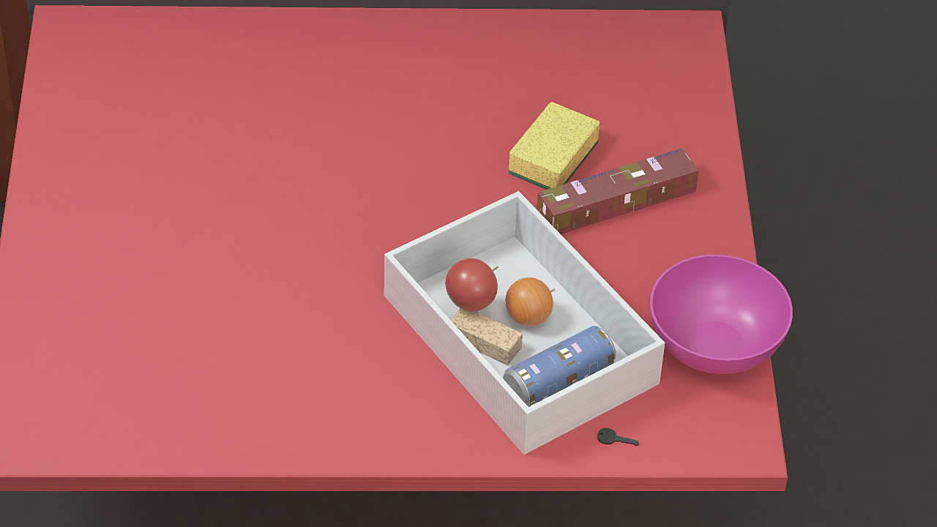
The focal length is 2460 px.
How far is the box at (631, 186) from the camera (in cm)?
327.0
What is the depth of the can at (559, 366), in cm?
306.9
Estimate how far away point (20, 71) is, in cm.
395.0
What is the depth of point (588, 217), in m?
3.122
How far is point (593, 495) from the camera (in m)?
3.642
